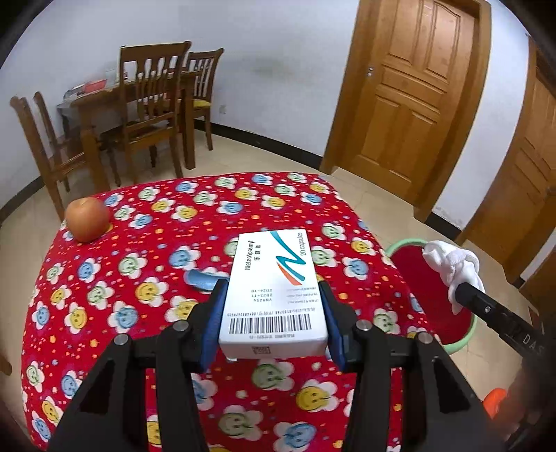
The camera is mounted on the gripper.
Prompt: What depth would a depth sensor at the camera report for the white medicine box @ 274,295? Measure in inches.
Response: ~4.1in

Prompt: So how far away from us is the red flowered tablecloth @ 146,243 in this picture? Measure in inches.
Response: ~9.9in

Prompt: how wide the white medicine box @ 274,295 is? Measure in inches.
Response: ~1.9in

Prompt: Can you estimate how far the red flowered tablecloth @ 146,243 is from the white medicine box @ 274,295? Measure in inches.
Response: ~9.1in

